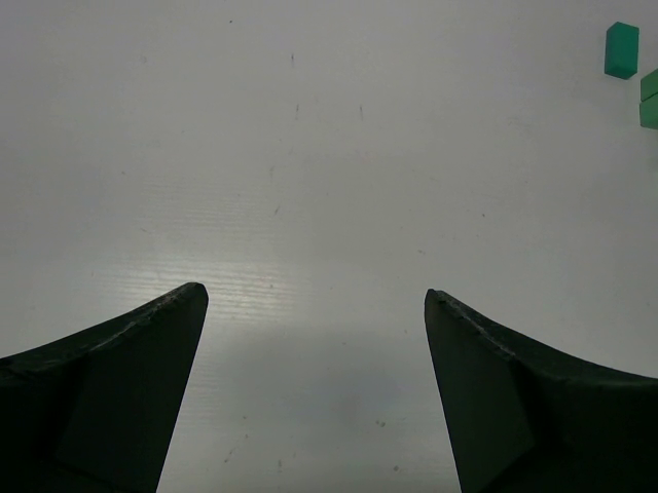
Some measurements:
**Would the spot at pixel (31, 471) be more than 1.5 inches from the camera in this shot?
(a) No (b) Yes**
b

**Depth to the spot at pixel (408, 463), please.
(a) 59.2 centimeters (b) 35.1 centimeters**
b

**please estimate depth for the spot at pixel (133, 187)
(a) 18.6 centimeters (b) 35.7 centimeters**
b

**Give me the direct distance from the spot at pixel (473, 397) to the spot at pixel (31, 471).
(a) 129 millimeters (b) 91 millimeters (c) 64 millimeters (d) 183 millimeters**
b

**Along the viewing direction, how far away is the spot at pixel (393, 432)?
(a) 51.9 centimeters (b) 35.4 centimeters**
b

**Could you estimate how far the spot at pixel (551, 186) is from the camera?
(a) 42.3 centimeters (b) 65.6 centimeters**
a

